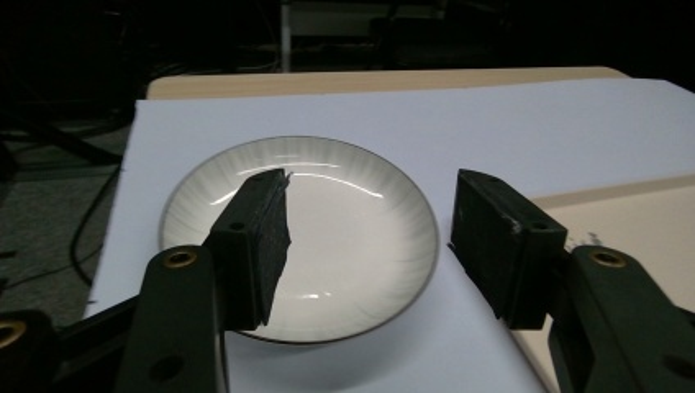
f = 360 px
The estimated depth of the plate near x=353, y=279 from the camera is 0.240 m.
The range from the camera to pixel x=310, y=125 is 0.369 m.
As the crow flies, pixel x=631, y=100 to the plate near x=353, y=279 is 0.549 m.
Pixel x=631, y=100 is farther from the camera than pixel x=659, y=207 by 0.190 m.
The distance from the camera to pixel x=461, y=339 is 0.217 m.
In this photo, of pixel x=399, y=135 and pixel x=68, y=143, the one closer to the camera is pixel x=399, y=135.
